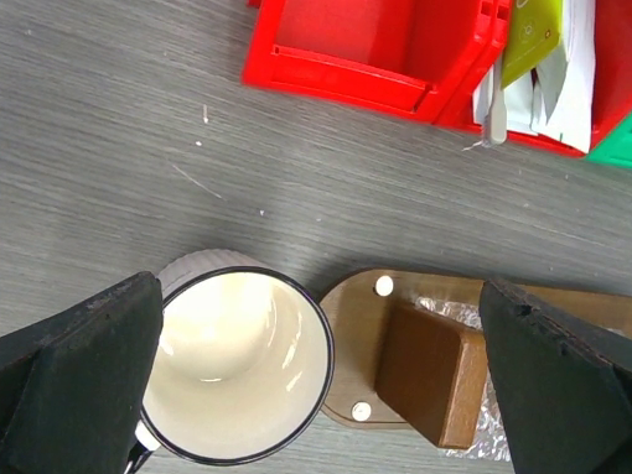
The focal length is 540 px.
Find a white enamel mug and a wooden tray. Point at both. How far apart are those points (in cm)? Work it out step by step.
White enamel mug: pixel (242, 360), depth ≈ 30.8 cm
Wooden tray: pixel (356, 307), depth ≈ 32.5 cm
Offset in the image plane ≈ 7.2 cm
Depth offset = 32.5 - 30.8 = 1.7 cm
Distance = √(offset in the image plane² + depth offset²) = √(7.2² + 1.7²) = 7.4 cm
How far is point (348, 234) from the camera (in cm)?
35.0
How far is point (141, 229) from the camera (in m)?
0.31
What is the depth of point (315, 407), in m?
0.25
